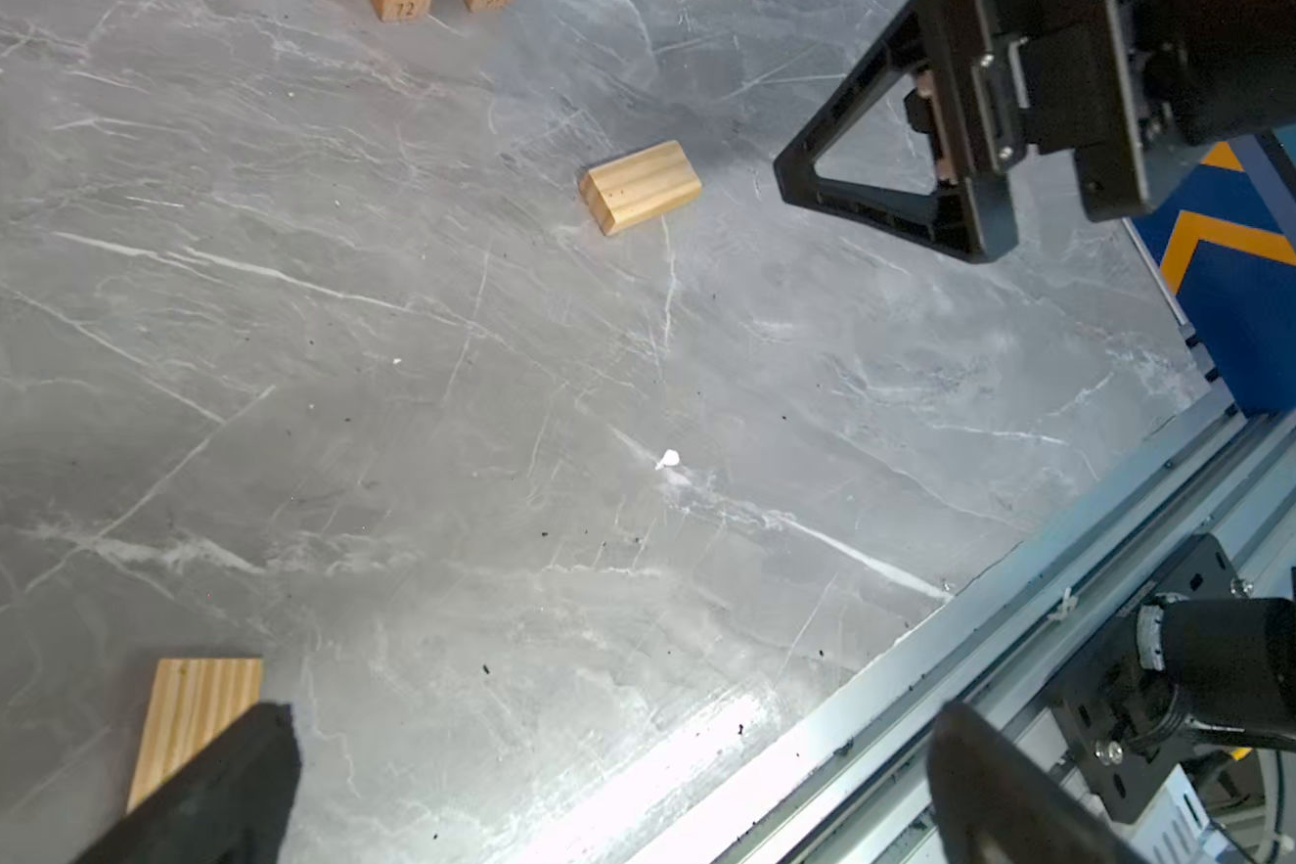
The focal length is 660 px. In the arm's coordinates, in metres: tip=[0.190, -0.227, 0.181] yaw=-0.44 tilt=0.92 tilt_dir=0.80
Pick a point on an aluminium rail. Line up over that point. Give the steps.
Aluminium rail: at (1016, 653)
Going straight down, the gripper lands at: (423, 689)
Gap right in the picture ≈ 0.312 m
Gap up in the picture ≈ 0.009 m
Picture right, in the arm's axes = (cos(yaw), sin(yaw)) = (cos(-0.44), sin(-0.44)) = (0.905, -0.426)
Picture up, in the arm's axes = (-sin(yaw), cos(yaw)) = (0.426, 0.905)
Move = gap right · picture right + gap up · picture up = 0.312 · (0.905, -0.426) + 0.009 · (0.426, 0.905) = (0.286, -0.125) m
Goal = tip + move = (0.190, -0.227) + (0.286, -0.125) = (0.476, -0.352) m
Length of the move = √(0.286² + (-0.125)²) = 0.312 m
Lined up already (within 0.02 m)? 0.312 ≥ 0.02, so no
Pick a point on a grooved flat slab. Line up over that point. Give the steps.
Grooved flat slab: at (641, 185)
Going straight down, the gripper lands at: (423, 689)
Gap right in the picture ≈ 0.082 m
Gap up in the picture ≈ 0.215 m
Picture right, in the arm's axes = (cos(yaw), sin(yaw)) = (cos(-0.44), sin(-0.44)) = (0.905, -0.426)
Picture up, in the arm's axes = (-sin(yaw), cos(yaw)) = (0.426, 0.905)
Move = gap right · picture right + gap up · picture up = 0.082 · (0.905, -0.426) + 0.215 · (0.426, 0.905) = (0.166, 0.160) m
Goal = tip + move = (0.190, -0.227) + (0.166, 0.160) = (0.356, -0.067) m
Length of the move = √(0.166² + 0.160²) = 0.231 m
Lined up already (within 0.02 m)? 0.231 ≥ 0.02, so no
